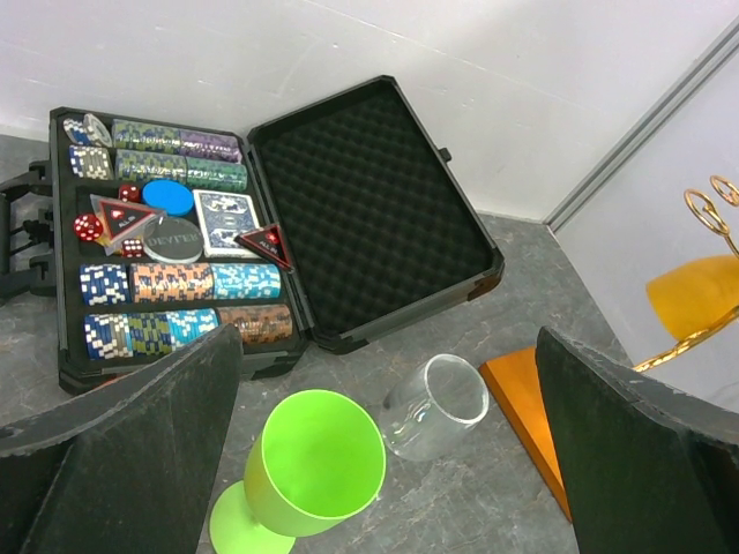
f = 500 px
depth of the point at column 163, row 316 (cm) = 44
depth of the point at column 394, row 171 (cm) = 60
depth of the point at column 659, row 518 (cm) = 8
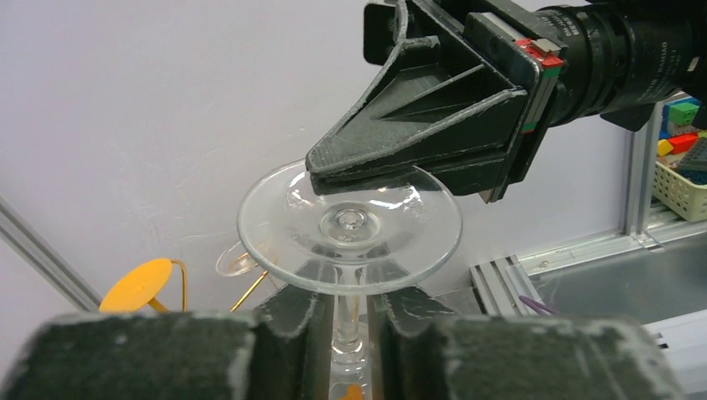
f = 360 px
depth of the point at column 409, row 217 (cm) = 12
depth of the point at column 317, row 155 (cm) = 13
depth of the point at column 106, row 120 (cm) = 53
